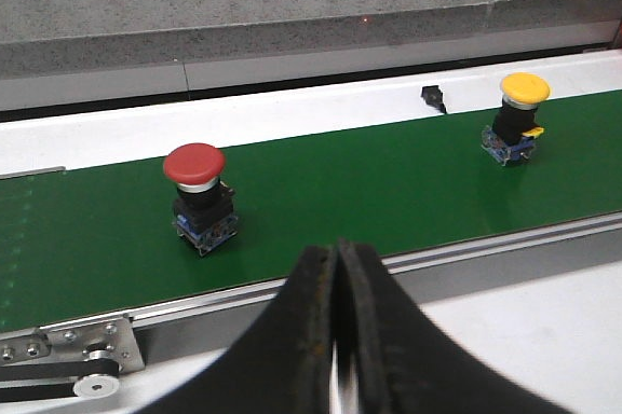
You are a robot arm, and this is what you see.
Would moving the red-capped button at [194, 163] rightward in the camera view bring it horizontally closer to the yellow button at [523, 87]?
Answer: yes
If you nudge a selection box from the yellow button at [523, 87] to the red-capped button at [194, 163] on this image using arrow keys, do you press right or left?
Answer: left
